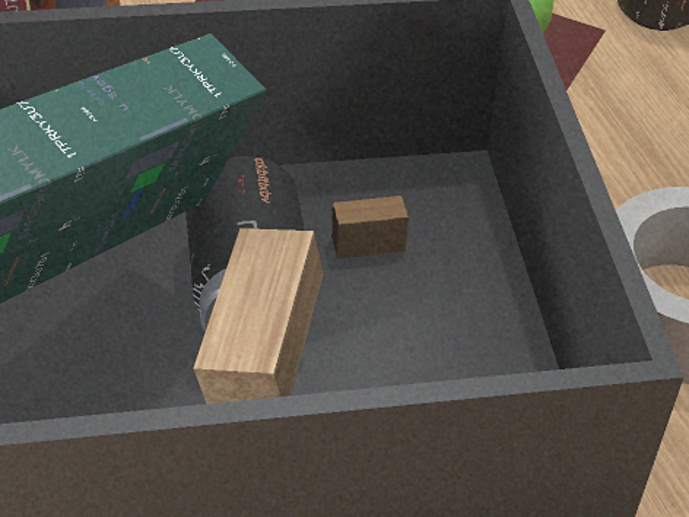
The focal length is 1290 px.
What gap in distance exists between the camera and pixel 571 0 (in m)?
0.966

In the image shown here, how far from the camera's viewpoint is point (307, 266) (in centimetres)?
62.9

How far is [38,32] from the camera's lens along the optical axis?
28.64 inches

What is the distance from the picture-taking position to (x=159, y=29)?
2.419 feet

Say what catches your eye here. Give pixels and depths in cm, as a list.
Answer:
- block (370, 227): 75.0 cm
- box (60, 178): 55.6 cm

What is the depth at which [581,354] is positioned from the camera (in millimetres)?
666

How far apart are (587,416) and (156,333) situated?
0.863ft

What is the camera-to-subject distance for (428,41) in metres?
0.769

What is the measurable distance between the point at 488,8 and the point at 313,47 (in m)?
0.105

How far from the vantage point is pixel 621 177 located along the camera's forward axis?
2.718 feet

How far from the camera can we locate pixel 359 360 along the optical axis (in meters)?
0.710

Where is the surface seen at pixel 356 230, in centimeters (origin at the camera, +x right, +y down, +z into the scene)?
(0.7, -1.6, 75.0)

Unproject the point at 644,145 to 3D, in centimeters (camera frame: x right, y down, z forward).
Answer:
(19.9, -7.5, 85.2)
